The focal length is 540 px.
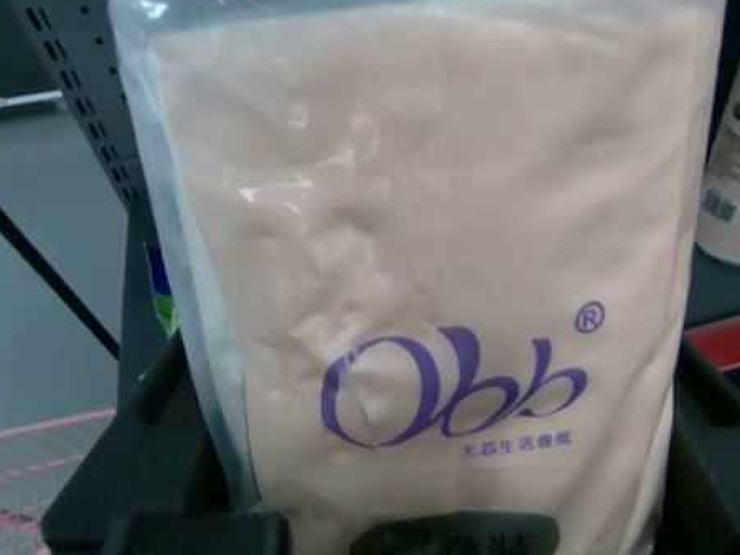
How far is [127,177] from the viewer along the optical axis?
542mm

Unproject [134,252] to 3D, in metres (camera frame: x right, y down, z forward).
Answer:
(-0.218, -0.023, 0.500)

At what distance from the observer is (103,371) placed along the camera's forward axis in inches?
49.79

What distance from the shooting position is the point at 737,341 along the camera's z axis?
0.417 m

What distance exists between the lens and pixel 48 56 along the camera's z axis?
46.3 centimetres

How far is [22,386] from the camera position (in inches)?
48.07

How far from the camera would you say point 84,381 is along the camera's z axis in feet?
4.118

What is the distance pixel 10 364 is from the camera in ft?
4.021

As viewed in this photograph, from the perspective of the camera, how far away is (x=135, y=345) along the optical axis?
426 mm

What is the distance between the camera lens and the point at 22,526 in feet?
2.733
